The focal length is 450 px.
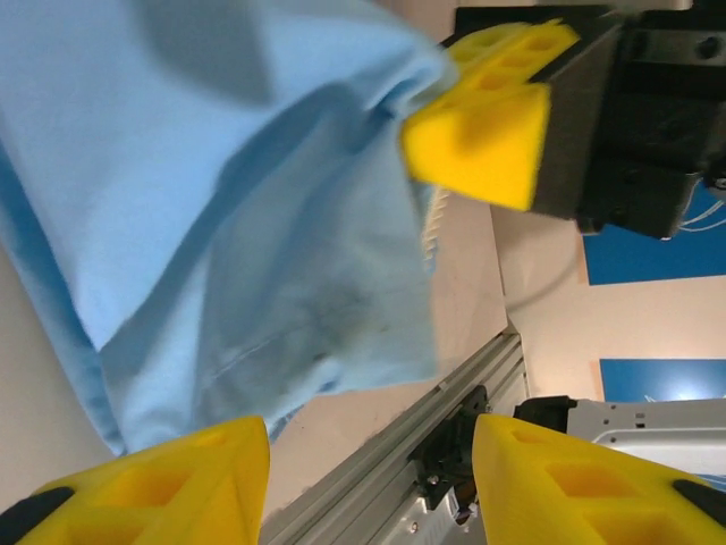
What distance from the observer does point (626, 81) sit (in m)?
0.147

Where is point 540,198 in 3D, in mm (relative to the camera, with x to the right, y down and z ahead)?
(52, -22, 130)

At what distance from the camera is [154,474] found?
7.3 cm

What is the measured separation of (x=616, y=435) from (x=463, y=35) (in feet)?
1.317

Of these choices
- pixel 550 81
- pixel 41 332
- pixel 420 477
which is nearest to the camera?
pixel 550 81

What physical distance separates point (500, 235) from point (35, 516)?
2.604 feet

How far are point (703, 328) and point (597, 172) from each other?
66.3cm

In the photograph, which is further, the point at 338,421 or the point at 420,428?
the point at 420,428

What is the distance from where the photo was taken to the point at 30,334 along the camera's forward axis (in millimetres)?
201

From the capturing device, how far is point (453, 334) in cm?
57.5

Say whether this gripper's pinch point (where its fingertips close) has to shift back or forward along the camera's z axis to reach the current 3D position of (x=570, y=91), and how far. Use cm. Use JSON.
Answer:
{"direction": "forward", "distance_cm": 2.4}

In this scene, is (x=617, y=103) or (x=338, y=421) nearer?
(x=617, y=103)

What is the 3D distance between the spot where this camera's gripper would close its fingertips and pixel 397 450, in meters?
0.382

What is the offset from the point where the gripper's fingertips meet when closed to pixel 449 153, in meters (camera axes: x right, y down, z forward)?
(0.021, -0.066, 0.025)

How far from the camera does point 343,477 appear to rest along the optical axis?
1.230ft

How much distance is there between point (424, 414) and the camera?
19.48 inches

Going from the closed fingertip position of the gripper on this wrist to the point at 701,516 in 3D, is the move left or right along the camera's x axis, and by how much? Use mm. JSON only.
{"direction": "right", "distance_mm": 42}

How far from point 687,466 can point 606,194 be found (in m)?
0.353

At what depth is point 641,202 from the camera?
0.146m

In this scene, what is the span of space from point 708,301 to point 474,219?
1.172 ft

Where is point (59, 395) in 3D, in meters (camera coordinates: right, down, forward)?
(-0.145, 0.059, 0.210)

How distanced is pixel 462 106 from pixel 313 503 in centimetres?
32.5

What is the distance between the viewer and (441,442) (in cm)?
50.4

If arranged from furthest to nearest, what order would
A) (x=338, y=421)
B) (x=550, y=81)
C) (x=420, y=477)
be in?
(x=420, y=477) → (x=338, y=421) → (x=550, y=81)

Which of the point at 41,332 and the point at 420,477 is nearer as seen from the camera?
the point at 41,332

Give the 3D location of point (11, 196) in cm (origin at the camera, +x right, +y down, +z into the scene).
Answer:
(-13.8, -2.9, 17.3)

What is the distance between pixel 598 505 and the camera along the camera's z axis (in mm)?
60
